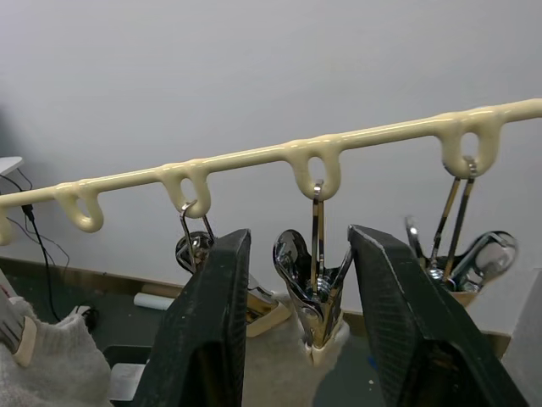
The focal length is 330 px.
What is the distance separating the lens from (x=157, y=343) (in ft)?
0.199

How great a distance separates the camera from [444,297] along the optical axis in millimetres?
66

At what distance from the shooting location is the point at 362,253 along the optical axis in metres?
0.094

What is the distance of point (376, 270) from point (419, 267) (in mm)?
11

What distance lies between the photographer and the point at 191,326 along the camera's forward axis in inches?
2.40

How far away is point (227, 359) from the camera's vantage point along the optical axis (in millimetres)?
61

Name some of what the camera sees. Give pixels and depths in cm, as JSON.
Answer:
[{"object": "metal clip", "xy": [314, 292], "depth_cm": 11.4}]

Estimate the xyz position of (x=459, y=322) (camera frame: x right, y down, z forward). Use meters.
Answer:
(0.035, 0.023, 0.062)

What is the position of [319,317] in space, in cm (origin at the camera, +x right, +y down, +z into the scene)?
(1.7, 4.2, 11.8)

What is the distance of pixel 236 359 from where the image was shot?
0.222 ft

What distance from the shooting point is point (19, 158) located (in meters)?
0.834

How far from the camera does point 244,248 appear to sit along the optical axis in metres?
0.088
